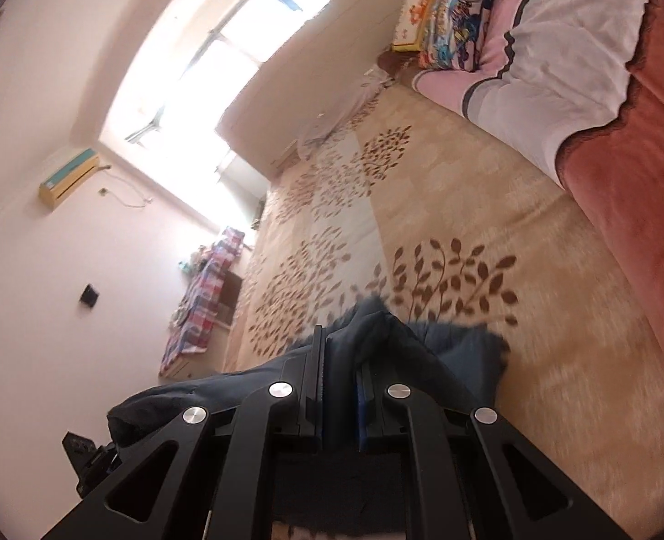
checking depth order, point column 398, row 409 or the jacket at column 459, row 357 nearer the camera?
point column 398, row 409
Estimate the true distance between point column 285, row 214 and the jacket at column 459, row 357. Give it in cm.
105.7 cm
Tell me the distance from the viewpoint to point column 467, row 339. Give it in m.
0.300 m
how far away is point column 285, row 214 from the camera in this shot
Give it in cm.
122.6 cm
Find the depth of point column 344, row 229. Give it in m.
0.740 m
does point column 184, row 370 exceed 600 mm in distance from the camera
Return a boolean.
true
